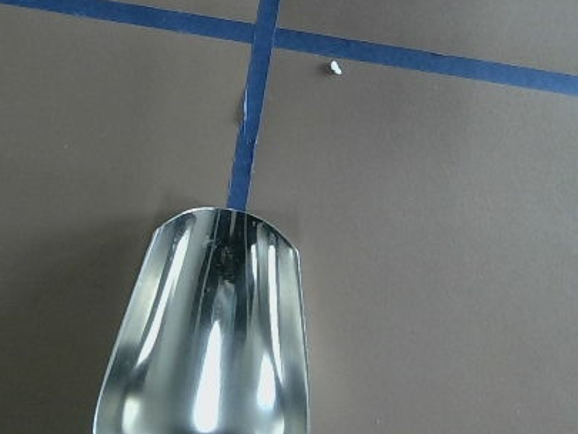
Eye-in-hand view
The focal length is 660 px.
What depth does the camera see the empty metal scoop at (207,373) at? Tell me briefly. It's 31.2 centimetres away.
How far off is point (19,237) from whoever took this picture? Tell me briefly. The depth is 32.2 centimetres.
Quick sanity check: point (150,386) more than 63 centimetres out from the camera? No
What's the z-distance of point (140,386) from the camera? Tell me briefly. It's roughly 30.5 centimetres from the lens.
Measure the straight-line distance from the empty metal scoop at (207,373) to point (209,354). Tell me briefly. 0.9 centimetres or so.
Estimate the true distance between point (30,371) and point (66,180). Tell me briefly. They're about 9.8 centimetres apart.
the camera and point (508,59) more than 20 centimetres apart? Yes
